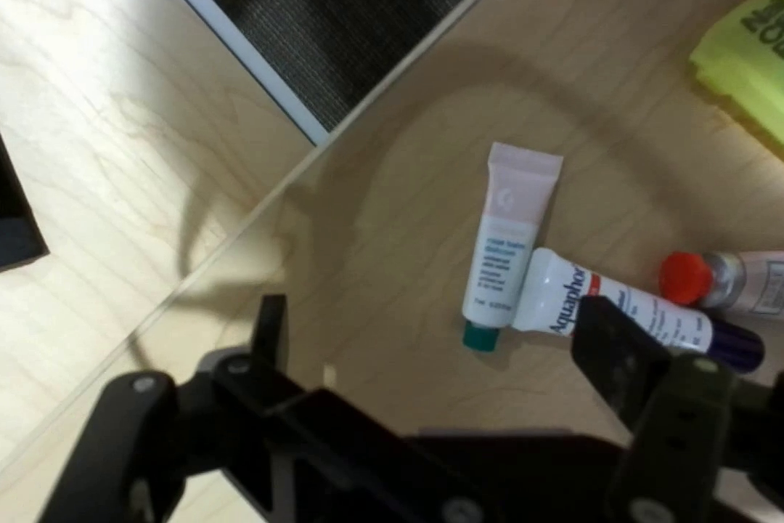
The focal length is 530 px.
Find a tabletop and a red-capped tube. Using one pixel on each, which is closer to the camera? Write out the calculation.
Tabletop: pixel (404, 378), depth ≈ 19.9 cm
Red-capped tube: pixel (730, 280), depth ≈ 17.1 cm
Compare the depths: 17.1 < 19.9
Closer to the camera: red-capped tube
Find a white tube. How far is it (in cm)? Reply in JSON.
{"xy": [509, 240], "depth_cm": 17.8}
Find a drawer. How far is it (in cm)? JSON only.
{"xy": [114, 167], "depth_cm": 25.3}
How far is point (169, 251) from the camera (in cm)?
26.4
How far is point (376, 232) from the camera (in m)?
0.18
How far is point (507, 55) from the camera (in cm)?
16.8
